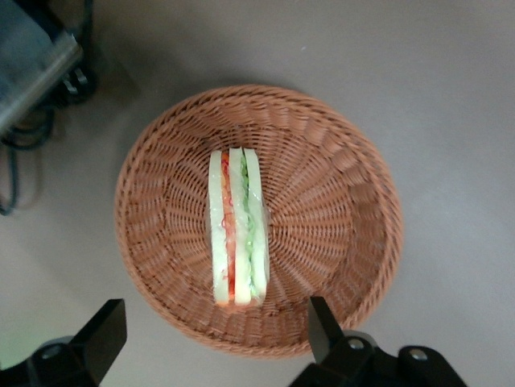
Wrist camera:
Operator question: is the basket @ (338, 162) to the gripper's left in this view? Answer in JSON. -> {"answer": false}
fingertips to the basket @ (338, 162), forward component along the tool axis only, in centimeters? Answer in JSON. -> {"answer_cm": 17.3}
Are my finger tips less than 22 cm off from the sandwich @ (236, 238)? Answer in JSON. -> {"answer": true}
